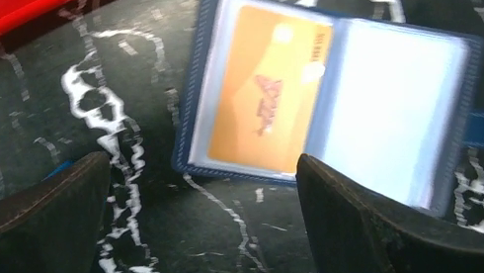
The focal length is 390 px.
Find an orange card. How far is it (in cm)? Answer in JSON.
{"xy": [279, 51], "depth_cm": 21.5}
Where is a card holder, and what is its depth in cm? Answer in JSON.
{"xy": [368, 96], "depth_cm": 21.5}
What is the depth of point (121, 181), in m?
0.22
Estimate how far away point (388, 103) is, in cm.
21.5
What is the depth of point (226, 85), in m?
0.22
